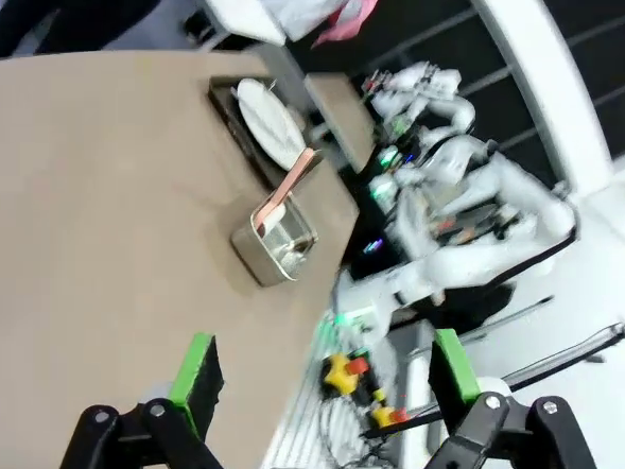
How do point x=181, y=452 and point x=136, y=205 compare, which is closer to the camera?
point x=181, y=452
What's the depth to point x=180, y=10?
2658 mm
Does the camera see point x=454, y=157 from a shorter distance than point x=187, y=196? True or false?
false
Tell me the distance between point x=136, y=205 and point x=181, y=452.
430 mm
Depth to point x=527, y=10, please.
3407 mm
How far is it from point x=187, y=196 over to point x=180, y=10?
2900 mm
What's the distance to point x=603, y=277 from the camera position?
2815 mm
